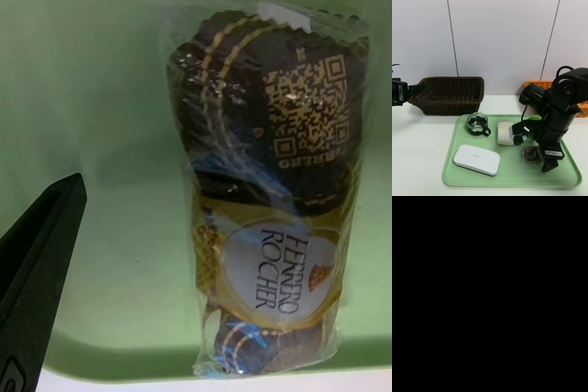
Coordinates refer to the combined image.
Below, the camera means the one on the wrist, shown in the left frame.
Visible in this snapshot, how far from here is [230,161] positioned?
0.092 m

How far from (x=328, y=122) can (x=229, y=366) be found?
0.281ft

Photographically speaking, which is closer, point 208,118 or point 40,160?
point 208,118

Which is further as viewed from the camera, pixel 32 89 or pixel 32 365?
pixel 32 89

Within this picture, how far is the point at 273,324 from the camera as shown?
0.382ft

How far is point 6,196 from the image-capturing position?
5.08 inches

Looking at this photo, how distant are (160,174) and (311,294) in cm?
5.5

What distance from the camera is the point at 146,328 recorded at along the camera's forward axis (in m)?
0.173

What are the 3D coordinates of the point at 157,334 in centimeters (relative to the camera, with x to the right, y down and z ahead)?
(-1.6, 5.8, 17.6)

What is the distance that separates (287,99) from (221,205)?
0.101 ft

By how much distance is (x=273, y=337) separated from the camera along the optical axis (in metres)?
0.120

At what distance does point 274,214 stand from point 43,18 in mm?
70

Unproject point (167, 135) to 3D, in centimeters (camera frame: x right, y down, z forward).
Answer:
(-0.8, -1.7, 11.9)

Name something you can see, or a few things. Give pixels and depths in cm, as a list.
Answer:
- chocolate pack (275, 176): 9.3 cm

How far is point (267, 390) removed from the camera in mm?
210

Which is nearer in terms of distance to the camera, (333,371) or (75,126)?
(75,126)

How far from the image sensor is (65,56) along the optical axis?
0.105 meters

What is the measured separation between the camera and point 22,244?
9.1 cm
